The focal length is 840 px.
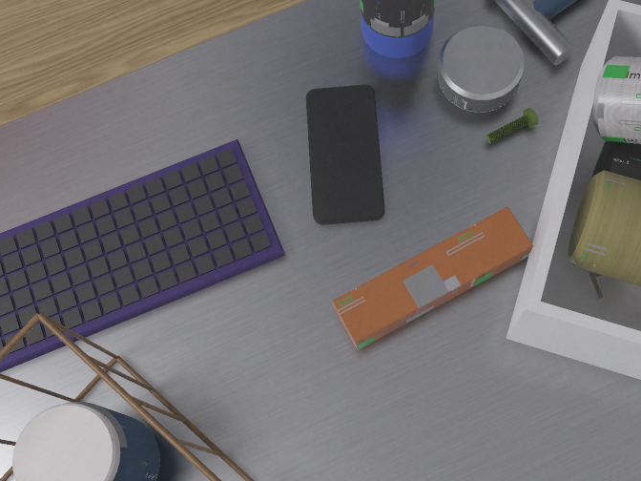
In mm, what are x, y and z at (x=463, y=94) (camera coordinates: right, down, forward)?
(141, -144, 820)

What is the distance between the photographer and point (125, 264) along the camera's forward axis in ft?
2.660

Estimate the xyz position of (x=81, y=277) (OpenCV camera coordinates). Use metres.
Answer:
(-0.228, 0.035, 0.811)

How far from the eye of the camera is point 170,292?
801 millimetres

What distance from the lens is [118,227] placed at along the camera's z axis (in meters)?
0.823

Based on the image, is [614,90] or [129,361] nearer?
[614,90]

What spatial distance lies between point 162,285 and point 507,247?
326mm

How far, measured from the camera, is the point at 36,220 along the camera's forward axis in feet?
2.742

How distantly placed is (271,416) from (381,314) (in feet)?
0.455

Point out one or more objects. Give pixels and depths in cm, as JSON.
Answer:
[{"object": "can", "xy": [480, 68], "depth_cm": 82.3}, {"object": "box", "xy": [432, 278], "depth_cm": 76.0}, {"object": "keyboard", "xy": [116, 255], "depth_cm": 81.4}]

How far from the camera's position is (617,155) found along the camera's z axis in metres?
0.736

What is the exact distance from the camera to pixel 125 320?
2.646 feet

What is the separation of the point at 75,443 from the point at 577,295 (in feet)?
1.509

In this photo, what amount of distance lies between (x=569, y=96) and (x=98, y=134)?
0.486 m

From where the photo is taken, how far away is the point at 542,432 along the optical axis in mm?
746

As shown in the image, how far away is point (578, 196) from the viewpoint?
2.650 feet
